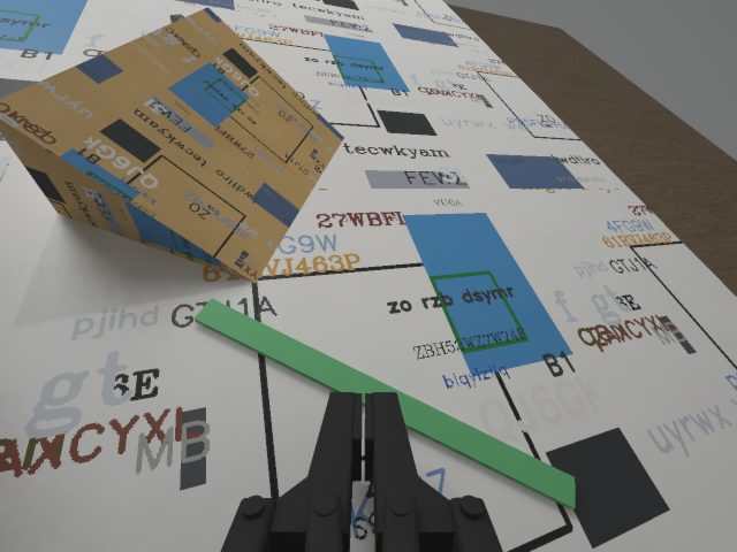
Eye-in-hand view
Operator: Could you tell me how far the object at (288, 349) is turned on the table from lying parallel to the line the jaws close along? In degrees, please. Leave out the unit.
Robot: 22
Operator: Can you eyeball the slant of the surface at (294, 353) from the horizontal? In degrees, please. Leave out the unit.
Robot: 0
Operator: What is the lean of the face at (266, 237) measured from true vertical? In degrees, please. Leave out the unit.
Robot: 62
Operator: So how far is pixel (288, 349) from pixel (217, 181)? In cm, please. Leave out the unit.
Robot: 9
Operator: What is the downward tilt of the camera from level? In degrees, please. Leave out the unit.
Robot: 52
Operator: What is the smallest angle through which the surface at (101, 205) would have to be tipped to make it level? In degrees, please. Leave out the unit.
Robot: 90
